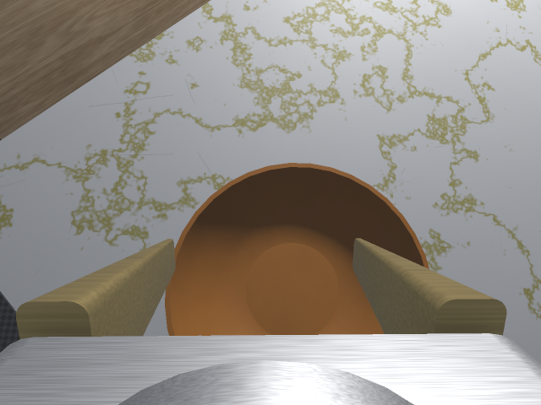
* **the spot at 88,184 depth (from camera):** 257 mm
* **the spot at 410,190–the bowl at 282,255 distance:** 122 mm
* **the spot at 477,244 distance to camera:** 271 mm
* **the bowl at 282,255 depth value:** 251 mm
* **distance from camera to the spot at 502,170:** 290 mm
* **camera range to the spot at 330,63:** 303 mm
